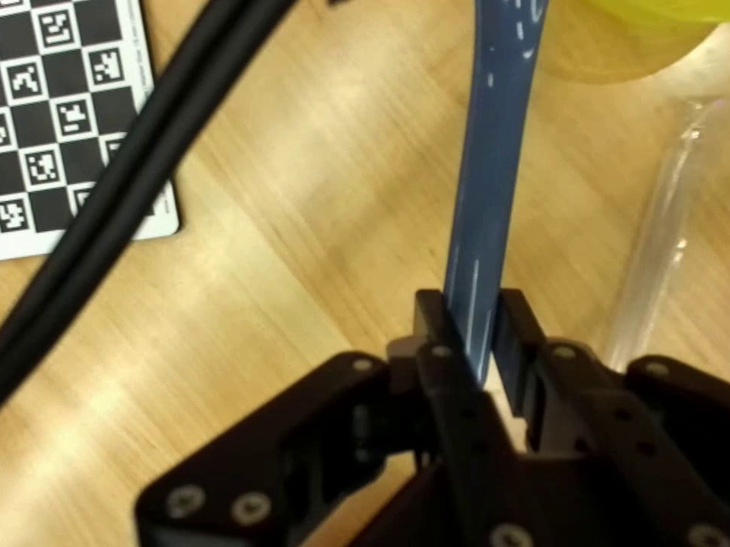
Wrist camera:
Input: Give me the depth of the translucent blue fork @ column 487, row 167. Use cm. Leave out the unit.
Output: 14.7
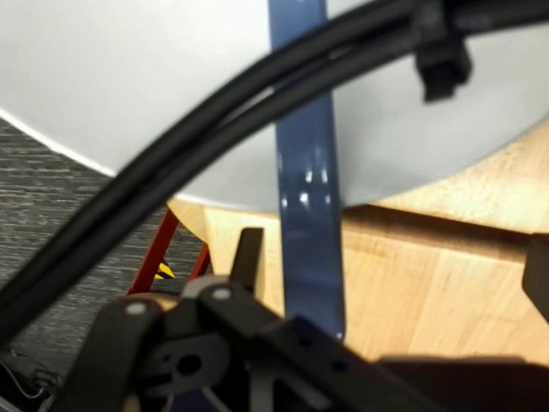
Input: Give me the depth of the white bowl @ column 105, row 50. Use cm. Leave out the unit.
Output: 13.9
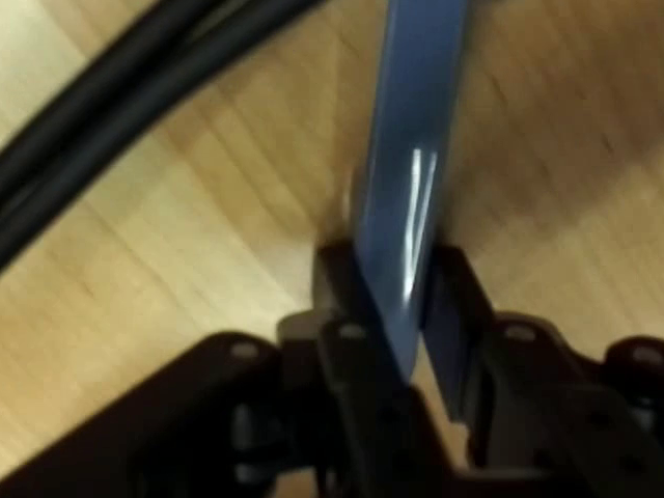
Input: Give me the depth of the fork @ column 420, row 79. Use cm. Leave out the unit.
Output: 15.3
